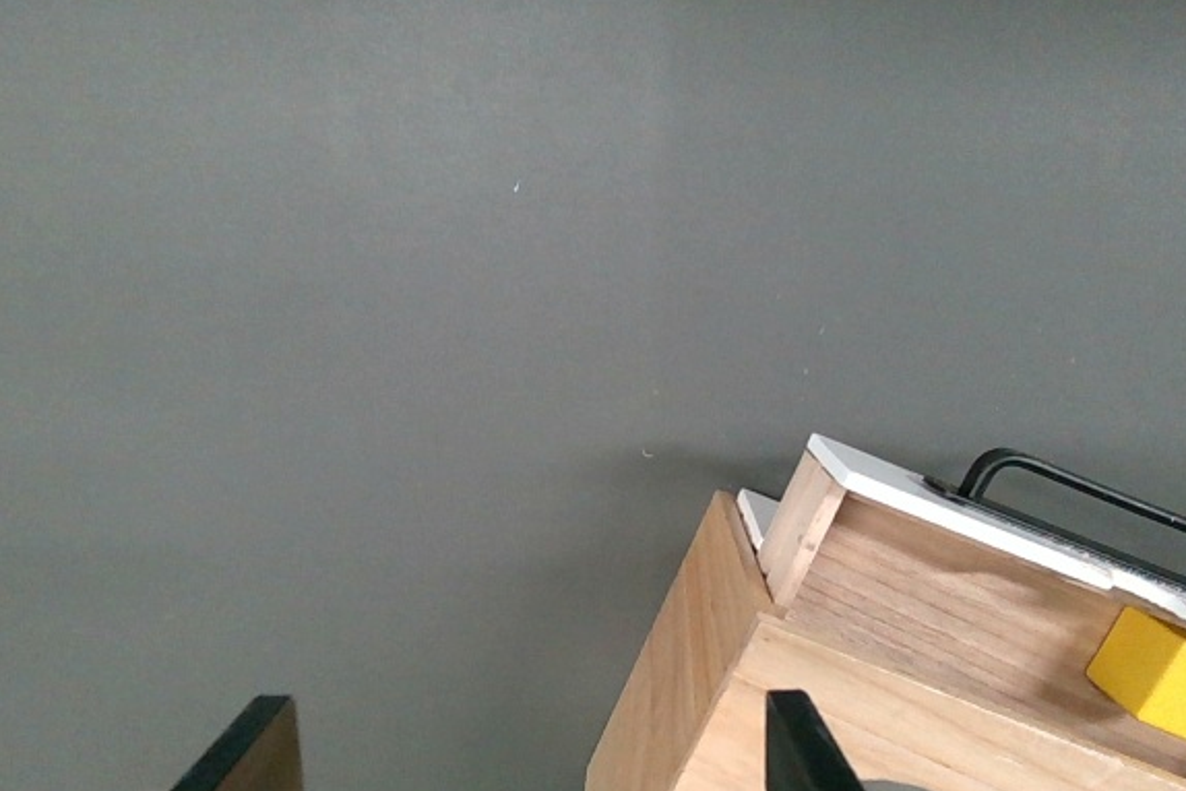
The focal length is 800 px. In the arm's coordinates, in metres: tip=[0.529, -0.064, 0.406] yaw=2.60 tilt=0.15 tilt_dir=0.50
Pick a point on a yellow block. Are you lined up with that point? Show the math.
Yellow block: pixel (1178, 680)
Where the gripper would land: (614, 404)
Error right in the picture: about 0.294 m
Error up in the picture: about -0.117 m
Picture right, in the arm's axes = (cos(yaw), sin(yaw)) = (cos(2.60), sin(2.60)) = (-0.857, 0.516)
Picture up, in the arm's axes = (-sin(yaw), cos(yaw)) = (-0.516, -0.857)
Move = error right * picture right + error up * picture up = 0.294 * (-0.857, 0.516) + (-0.117) * (-0.516, -0.857) = (-0.192, 0.252) m
Goal = tip + move = (0.529, -0.064) + (-0.192, 0.252) = (0.337, 0.188) m
Distance to move = sqrt((-0.192)^2 + 0.252^2) = 0.317 m
Lined up (within 0.02 m)? 0.317 >= 0.02, so no
